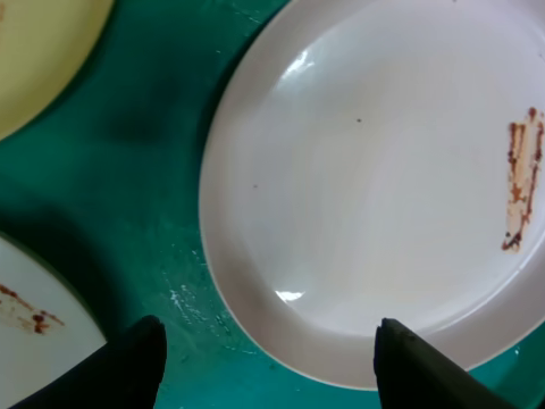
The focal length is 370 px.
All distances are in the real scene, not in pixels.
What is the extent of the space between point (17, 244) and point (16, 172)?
2.7 cm

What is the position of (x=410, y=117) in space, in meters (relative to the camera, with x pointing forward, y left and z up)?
(0.153, -0.057, 0.036)

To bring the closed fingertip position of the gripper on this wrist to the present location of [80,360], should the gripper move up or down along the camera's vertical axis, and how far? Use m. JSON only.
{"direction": "down", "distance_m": 0.033}

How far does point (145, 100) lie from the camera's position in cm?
13.5

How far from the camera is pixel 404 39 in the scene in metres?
0.143

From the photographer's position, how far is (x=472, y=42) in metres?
0.148

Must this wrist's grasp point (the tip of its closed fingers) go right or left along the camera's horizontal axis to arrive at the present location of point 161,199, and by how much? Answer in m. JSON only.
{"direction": "left", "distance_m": 0.043}

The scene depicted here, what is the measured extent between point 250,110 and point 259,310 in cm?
8.4

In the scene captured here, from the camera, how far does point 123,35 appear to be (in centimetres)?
12.8

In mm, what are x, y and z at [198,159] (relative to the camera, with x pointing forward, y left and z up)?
(146, 29, 18)

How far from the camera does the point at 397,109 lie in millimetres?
151

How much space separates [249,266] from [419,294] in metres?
0.088

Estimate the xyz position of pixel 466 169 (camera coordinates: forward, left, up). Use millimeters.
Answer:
(165, -87, 16)

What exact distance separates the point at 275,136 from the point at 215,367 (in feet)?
0.375

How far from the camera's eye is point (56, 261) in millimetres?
148

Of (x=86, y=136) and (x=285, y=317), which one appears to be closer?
(x=86, y=136)

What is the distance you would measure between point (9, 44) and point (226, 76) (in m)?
0.071

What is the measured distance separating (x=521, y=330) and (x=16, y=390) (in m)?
0.238

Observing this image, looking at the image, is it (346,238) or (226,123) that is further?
(346,238)

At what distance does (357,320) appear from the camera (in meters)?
0.180

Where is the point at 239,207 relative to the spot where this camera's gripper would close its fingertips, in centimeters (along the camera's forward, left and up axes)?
(5.5, 1.2, 3.3)

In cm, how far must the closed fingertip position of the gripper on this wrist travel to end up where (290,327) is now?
7.8

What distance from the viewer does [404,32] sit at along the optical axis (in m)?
0.142

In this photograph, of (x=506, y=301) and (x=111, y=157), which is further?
(x=506, y=301)

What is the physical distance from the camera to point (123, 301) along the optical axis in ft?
0.520
